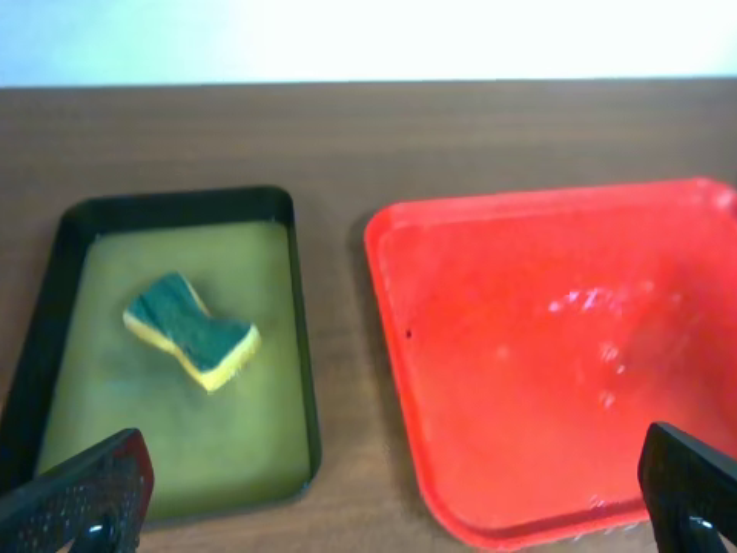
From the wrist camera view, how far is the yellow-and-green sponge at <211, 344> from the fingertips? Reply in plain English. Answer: From the fingertips, the distance to the yellow-and-green sponge at <211, 344> comes to 28.5 cm.
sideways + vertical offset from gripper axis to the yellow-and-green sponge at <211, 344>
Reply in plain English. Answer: Aligning the claw with the yellow-and-green sponge at <211, 344> in the tool frame takes 13.1 cm to the left and 12.3 cm down.
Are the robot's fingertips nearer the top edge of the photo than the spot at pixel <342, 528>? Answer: Yes.
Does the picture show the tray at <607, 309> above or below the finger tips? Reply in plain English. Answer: The tray at <607, 309> appears above the finger tips in the picture.
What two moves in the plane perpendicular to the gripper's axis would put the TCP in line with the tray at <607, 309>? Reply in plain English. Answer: The sideways and vertical offset from the gripper's axis to the tray at <607, 309> is 18.3 cm to the right and 14.5 cm down.
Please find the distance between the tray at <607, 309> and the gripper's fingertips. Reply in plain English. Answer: The distance from the fingertips to the tray at <607, 309> is 38.9 cm.
